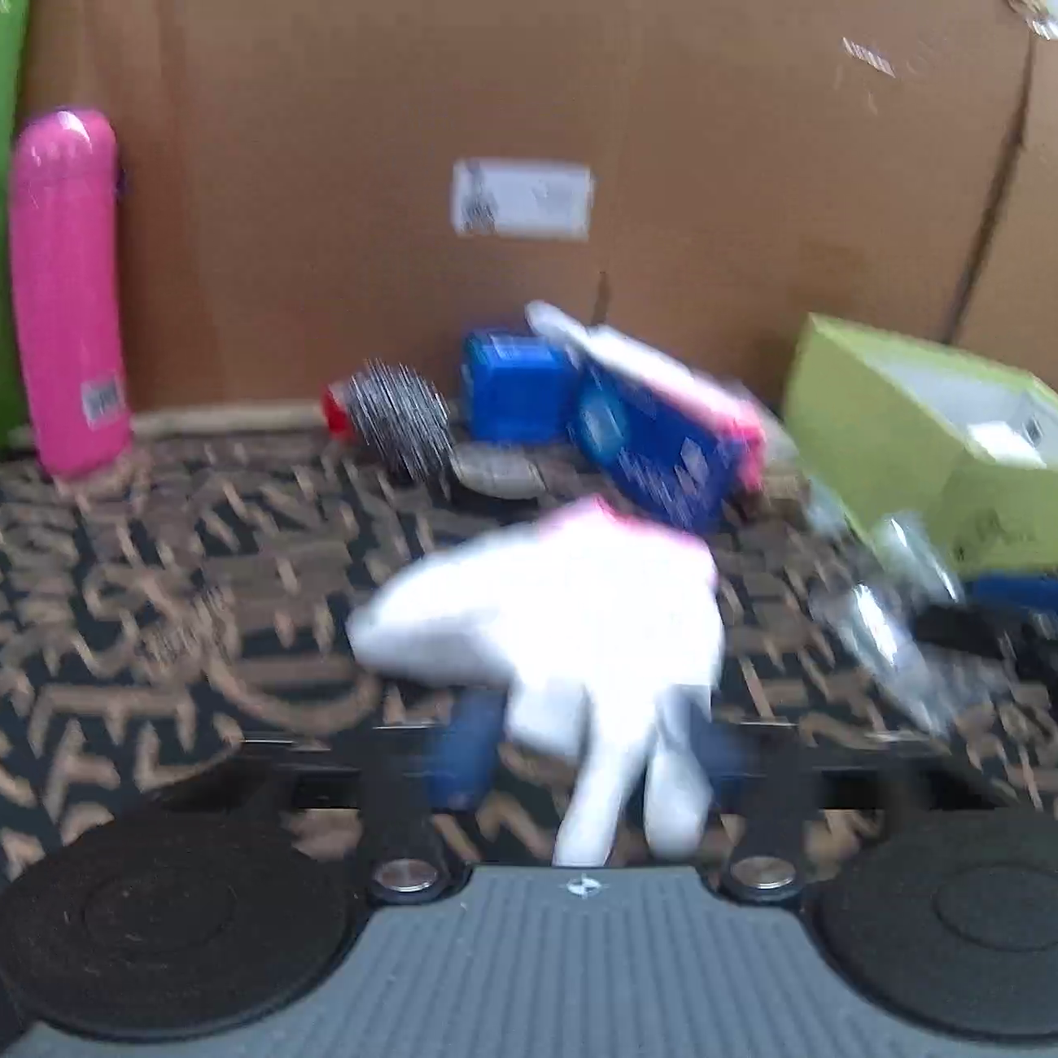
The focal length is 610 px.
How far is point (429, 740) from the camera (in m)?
0.095
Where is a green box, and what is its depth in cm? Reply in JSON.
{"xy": [900, 424], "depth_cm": 29.8}
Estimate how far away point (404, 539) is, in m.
0.263
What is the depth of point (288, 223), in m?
0.281
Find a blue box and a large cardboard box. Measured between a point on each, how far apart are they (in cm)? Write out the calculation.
Blue box: pixel (520, 383), depth: about 32.8 cm
Large cardboard box: pixel (778, 159), depth: about 32.8 cm
Gap in the image plane: about 23.6 cm
Depth gap = 32.8 - 32.8 = 0.0 cm
Total distance = sqrt(gap in the image plane^2 + depth gap^2) = sqrt(23.6^2 + 0.0^2) = 23.6 cm
